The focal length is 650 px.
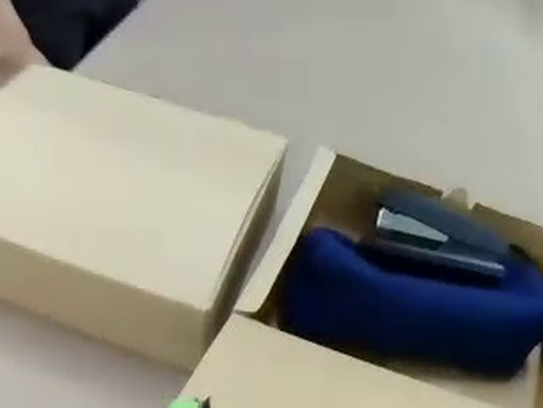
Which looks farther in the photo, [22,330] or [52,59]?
[52,59]

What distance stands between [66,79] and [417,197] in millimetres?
310

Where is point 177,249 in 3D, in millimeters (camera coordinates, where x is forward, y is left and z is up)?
(428, 63, -30)

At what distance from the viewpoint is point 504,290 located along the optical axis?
1.543 feet

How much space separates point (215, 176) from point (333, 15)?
0.444 meters

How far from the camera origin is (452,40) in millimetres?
843

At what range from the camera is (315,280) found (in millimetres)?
458

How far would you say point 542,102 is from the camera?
0.780 meters

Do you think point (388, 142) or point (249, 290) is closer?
point (249, 290)

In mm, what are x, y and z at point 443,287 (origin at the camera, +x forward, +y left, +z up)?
(451, -124, -60)

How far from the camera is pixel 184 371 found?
46.1 centimetres

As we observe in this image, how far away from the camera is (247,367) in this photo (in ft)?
1.197

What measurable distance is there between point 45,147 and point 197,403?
39.1 cm

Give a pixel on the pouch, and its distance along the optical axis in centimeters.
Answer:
(411, 308), 44.8 centimeters

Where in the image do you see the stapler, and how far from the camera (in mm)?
(436, 233), 503 mm

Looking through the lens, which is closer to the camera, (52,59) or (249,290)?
(249,290)

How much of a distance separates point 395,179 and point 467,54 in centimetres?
38.9

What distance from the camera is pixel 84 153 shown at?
1.560ft

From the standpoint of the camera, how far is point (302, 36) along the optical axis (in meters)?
0.792
